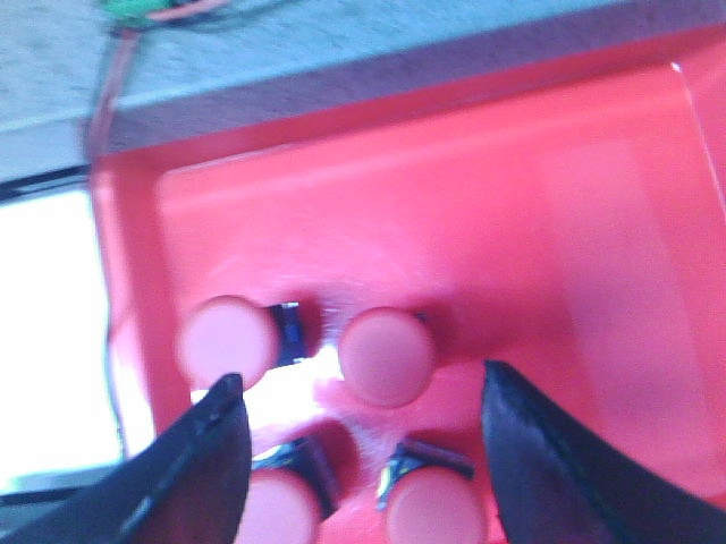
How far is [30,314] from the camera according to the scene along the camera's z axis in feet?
0.977

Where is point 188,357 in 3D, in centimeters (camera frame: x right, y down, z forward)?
(-6.4, 3.7, 21.1)

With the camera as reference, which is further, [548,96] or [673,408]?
[548,96]

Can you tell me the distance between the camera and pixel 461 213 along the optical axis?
289 mm

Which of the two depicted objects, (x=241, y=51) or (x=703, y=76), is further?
(x=703, y=76)

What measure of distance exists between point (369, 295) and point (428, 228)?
46mm

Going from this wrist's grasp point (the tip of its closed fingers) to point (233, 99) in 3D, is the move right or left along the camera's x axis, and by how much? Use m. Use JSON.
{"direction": "left", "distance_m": 0.051}

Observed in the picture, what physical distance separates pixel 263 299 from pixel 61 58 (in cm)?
13.8

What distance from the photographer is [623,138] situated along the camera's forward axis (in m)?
0.288

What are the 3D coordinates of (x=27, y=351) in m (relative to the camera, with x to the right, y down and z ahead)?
(-0.174, 0.049, 0.296)

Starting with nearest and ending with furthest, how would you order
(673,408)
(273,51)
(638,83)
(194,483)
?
(194,483)
(273,51)
(673,408)
(638,83)

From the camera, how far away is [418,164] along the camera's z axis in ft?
0.962

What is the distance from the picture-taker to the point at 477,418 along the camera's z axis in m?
0.275

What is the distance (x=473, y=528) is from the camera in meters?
0.198

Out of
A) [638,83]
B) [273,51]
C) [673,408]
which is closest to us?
[273,51]

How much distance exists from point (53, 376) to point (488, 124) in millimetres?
262

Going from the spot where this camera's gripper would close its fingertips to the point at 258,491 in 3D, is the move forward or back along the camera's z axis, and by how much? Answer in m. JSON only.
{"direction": "forward", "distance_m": 0.087}

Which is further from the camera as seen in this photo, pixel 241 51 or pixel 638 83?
pixel 638 83

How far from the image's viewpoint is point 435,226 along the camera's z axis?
0.289 metres

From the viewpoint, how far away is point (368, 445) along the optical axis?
277 millimetres

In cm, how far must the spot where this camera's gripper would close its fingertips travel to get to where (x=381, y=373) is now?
9.2

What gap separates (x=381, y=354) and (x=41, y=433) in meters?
0.198

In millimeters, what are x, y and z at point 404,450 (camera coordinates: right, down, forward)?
(21, 89, 259)

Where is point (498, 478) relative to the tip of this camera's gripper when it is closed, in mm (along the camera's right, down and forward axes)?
(23, 9, -12)

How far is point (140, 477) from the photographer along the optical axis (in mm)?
76

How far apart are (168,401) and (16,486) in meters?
0.098
